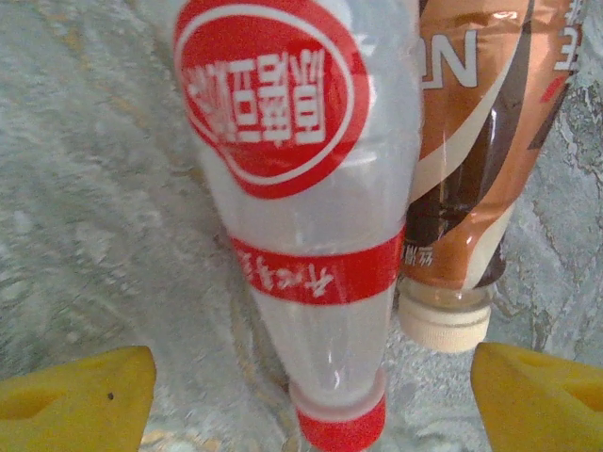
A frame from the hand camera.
With one ping from a sonar on the camera, would it pick up the echo off the red cap at (342, 428) before the one off the white bottle at (302, 91)? -> no
A rope from the camera is just long enough to reach the white bottle at (302, 91). Would it reach the red cap at (342, 428) too? -> no
